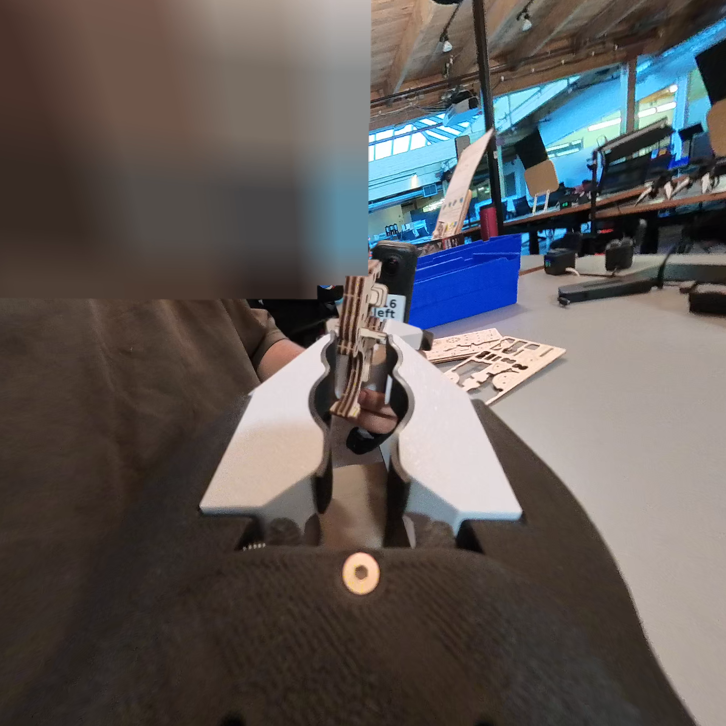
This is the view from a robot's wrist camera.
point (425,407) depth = 9.0 centimetres
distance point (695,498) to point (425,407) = 23.0 centimetres
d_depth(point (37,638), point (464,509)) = 6.3 centimetres
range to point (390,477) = 27.6 centimetres
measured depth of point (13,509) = 13.1 centimetres
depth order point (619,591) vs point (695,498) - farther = point (695,498)
